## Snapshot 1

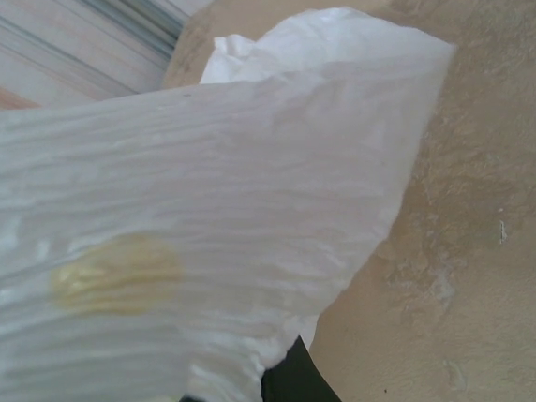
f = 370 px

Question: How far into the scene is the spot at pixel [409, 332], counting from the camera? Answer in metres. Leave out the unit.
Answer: 0.214

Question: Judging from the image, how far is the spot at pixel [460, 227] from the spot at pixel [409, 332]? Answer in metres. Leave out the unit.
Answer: 0.066

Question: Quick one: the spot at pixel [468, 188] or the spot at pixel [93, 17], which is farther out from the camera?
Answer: spot at pixel [93, 17]

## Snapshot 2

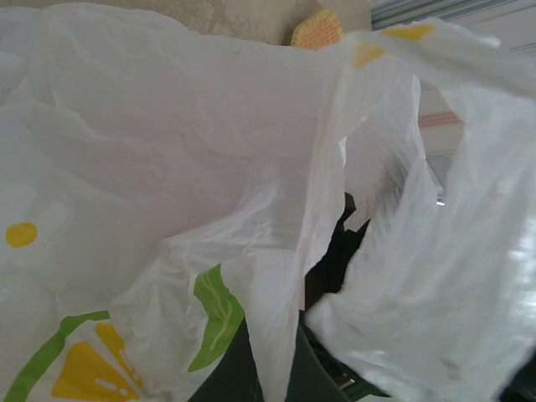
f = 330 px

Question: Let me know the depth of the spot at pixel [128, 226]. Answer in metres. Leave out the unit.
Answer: 0.236

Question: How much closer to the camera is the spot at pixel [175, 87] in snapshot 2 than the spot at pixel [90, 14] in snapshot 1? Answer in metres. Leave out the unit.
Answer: 0.376

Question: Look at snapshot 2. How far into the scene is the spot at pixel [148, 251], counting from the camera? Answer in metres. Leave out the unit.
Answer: 0.239

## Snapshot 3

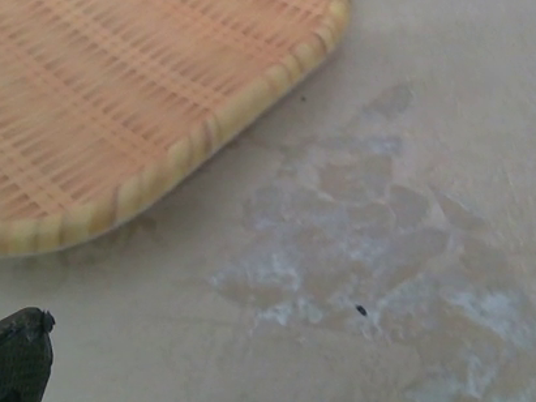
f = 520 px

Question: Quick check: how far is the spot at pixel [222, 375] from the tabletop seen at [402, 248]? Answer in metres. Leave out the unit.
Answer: 0.073

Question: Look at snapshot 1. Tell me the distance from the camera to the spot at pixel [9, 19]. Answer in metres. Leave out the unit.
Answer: 0.555

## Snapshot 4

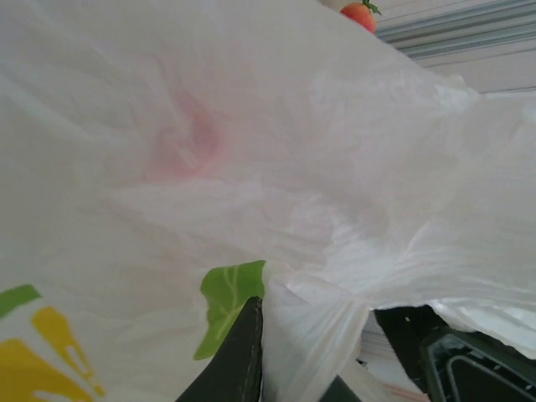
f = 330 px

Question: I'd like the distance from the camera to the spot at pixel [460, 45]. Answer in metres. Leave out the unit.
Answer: 0.662

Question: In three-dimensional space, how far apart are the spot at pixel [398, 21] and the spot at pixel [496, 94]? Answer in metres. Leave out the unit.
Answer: 0.246

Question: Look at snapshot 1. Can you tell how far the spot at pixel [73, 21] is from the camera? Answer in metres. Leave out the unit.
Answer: 0.615

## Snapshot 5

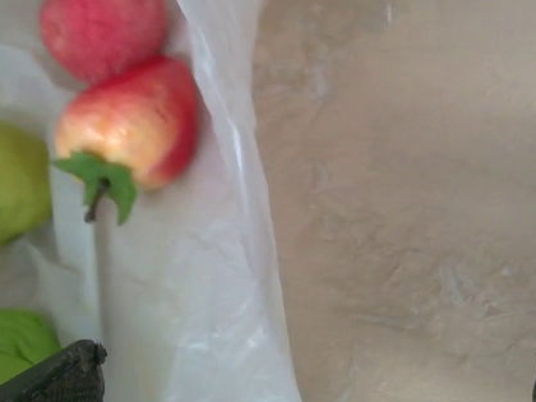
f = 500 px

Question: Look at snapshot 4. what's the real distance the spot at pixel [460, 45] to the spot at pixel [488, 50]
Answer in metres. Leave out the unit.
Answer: 0.051

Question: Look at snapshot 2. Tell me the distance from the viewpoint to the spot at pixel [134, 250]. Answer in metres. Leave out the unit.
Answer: 0.235

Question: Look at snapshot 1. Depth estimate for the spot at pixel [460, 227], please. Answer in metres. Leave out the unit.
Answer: 0.212

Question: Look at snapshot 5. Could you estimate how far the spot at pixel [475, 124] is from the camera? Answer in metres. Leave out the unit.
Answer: 0.183

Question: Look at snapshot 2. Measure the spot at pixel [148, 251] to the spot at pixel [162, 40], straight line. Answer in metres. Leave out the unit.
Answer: 0.162

